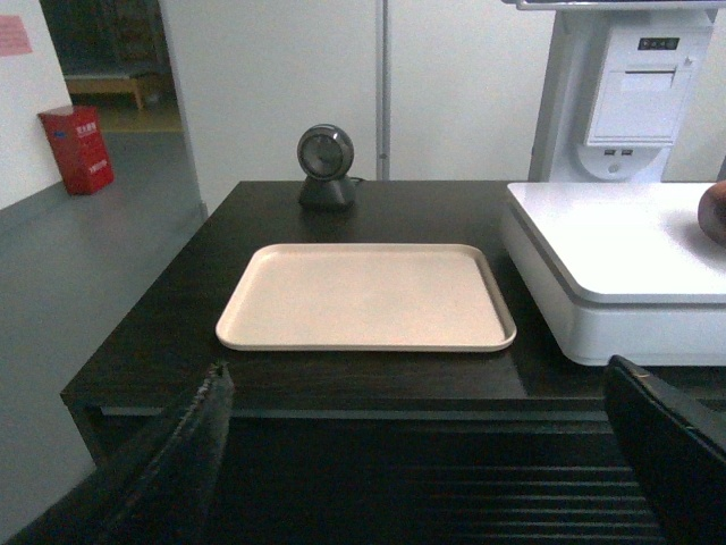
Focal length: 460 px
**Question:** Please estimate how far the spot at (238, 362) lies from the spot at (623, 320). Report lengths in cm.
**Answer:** That's roughly 34.2 cm.

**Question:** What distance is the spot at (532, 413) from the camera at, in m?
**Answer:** I'd say 0.390 m.

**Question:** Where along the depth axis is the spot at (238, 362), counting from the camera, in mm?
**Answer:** I'd estimate 435 mm.

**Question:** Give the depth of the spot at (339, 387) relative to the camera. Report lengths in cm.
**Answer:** The camera is 40.5 cm from the spot at (339, 387).

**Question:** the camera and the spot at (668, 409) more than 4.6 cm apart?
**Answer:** yes

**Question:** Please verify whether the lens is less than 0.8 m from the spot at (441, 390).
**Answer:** yes

